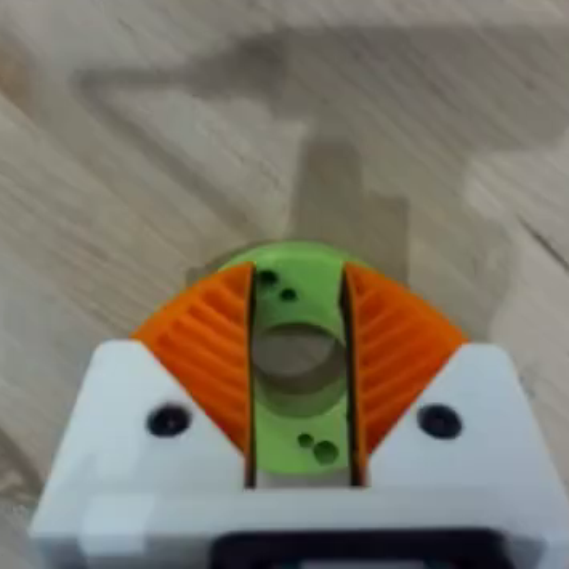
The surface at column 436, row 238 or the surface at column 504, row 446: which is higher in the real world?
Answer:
the surface at column 504, row 446
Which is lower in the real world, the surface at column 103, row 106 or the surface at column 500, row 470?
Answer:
the surface at column 103, row 106
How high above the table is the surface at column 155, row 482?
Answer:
around 13.1 cm
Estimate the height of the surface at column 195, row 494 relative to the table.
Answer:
around 13.4 cm
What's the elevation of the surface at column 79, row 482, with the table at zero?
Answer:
around 13.2 cm
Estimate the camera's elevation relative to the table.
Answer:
around 21.4 cm
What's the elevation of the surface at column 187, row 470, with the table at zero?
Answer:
around 12.9 cm
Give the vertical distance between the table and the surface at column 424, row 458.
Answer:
around 12.4 cm
